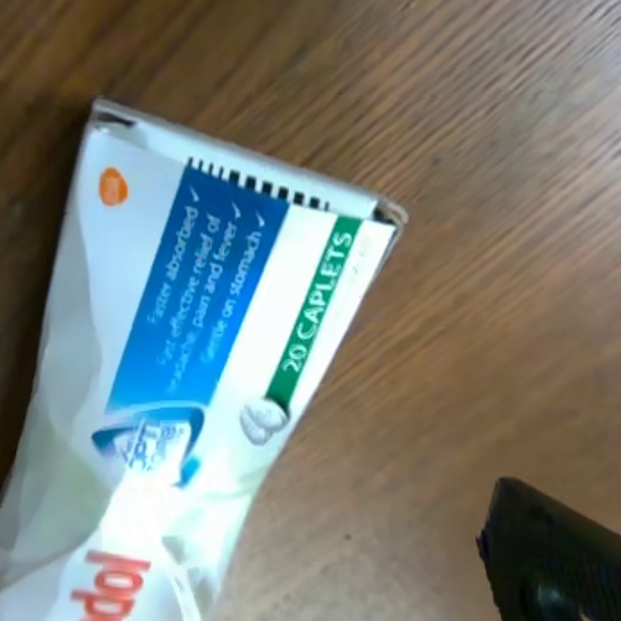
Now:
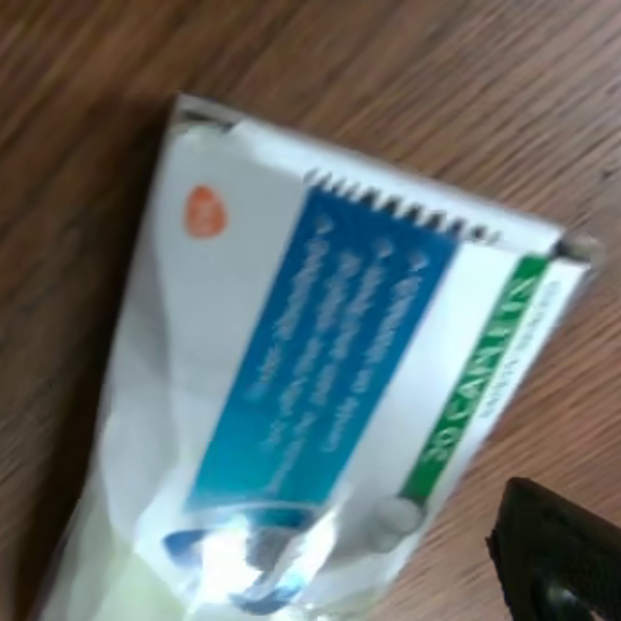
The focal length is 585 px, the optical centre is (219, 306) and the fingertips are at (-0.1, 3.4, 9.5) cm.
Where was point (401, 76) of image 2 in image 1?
[273, 83]
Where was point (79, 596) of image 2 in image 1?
[28, 490]
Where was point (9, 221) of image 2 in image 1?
out of view
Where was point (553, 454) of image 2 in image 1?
[413, 386]
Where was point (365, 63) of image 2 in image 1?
[245, 73]
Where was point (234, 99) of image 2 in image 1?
[144, 99]
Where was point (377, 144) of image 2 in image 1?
[257, 136]
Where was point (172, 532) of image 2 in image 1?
[98, 430]
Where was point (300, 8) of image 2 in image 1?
[195, 29]
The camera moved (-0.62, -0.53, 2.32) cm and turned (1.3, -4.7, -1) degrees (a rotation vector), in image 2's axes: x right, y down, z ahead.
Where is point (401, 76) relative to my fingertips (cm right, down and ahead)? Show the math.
Match in image 1: (273, 83)
Lens distortion: small
Corrected for the turn = (273, 83) rotated by (-1.3, 4.7, 1) degrees = (325, 97)
Shift in x = 325 - 401 = -76 px
Pixels from centre = 325 - 219 = 106 px
Depth = (focal length × move right - pixels from centre × move ahead) / shift = (585 × (-0.62) - 106 × 2.32) / (-76) = (-362.7 - 245.92) / (-76) = -608.62 / (-76) = 8.0 cm
Right of the camera = (x - centre x) × depth / focal length = (401 - 219) × 8.0 / 585 = 2.5 cm
Down from the camera = (y - centre y) × depth / focal length = (76 - 306) × 8.0 / 585 = -3.1 cm
Offset = (right, down, depth) - fingertips = (2.5, -3.1, 8.0) - (-0.1, 3.4, 9.5) = (2.6, -6.5, -1.5) cm
Is that point where the fingertips would close? no
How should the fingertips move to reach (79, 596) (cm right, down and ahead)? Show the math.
Match in image 1: (28, 490)
Lens distortion: small
Corrected for the turn = (28, 490) rotated by (-1.3, 4.7, 1) degrees = (75, 497)
Shift in y = 497 - 596 = -99 px
Pixels from centre = 497 - 306 = 191 px
Depth = (focal length × move down - pixels from centre × move ahead) / shift = (585 × (-0.53) - 191 × 2.32) / (-99) = (-310.05 - 443.12) / (-99) = -753.17 / (-99) = 7.6 cm
Right of the camera = (x - centre x) × depth / focal length = (79 - 219) × 7.6 / 585 = -1.8 cm
Down from the camera = (y - centre y) × depth / focal length = (596 - 306) × 7.6 / 585 = 3.8 cm
Offset = (right, down, depth) - fingertips = (-1.8, 3.8, 7.6) - (-0.1, 3.4, 9.5) = (-1.7, 0.4, -1.9) cm
Is that point where the fingertips would close? yes
